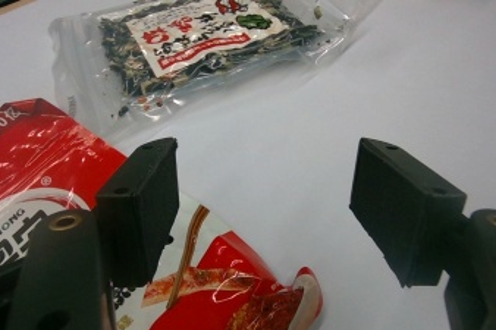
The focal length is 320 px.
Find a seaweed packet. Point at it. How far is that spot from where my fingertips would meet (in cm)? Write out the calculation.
Where the fingertips would meet: pixel (260, 162), depth: about 10.8 cm
Seaweed packet: pixel (146, 52), depth: about 26.1 cm
Forward = object depth - fingertip depth = 26.1 - 10.8 = 15.3 cm
Right of the fingertips: about -8.7 cm
Down from the fingertips: about -9.8 cm
Straight-line distance = sqrt(forward^2 + right^2 + down^2) = sqrt(15.3^2 + (-8.7)^2 + (-9.8)^2) = 20.1 cm
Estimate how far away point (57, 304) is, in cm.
5.3
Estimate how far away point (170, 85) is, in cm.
23.5
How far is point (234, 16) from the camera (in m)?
0.286
